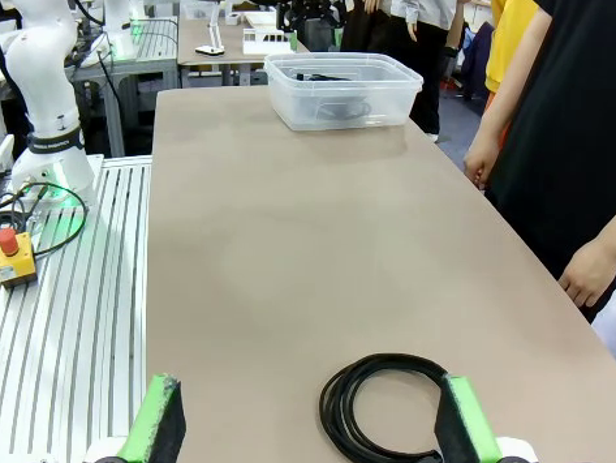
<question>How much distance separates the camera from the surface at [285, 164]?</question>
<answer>34.0 inches</answer>
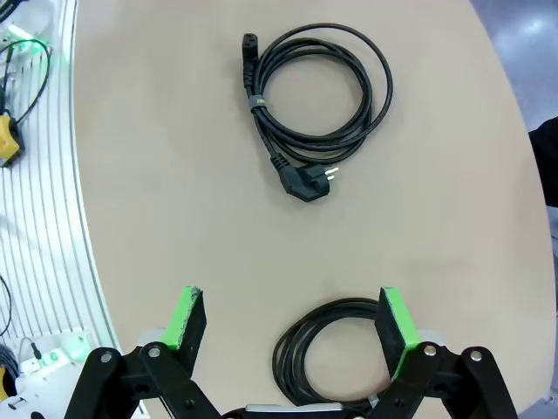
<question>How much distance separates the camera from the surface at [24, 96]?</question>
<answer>19.0 inches</answer>
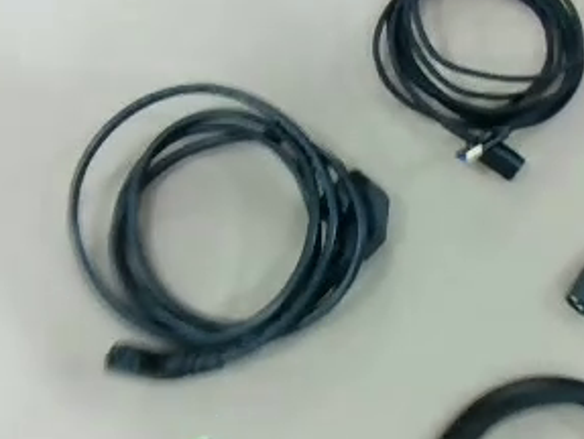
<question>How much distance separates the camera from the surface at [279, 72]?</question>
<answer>18.2 inches</answer>
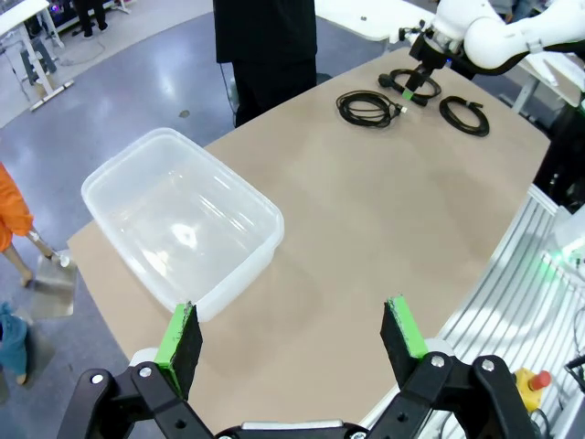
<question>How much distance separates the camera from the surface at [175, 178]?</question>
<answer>25.0 inches</answer>
